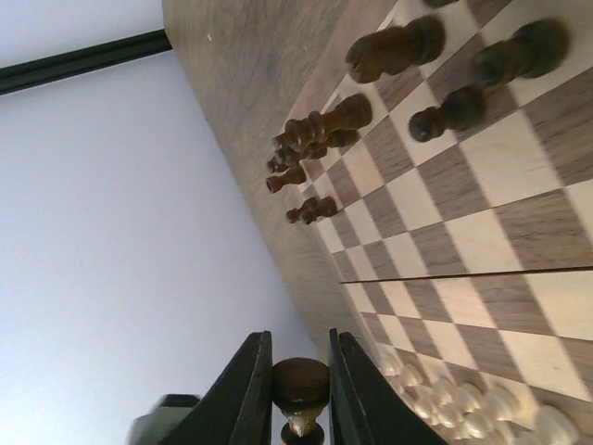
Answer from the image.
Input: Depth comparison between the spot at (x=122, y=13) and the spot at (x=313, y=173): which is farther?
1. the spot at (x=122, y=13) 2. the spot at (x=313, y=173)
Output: 1
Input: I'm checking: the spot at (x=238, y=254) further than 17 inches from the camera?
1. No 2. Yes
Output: 2
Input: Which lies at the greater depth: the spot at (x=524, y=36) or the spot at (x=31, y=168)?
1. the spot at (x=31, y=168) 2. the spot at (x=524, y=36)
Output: 1
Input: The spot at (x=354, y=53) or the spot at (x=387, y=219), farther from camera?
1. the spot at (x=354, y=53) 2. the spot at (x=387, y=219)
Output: 2
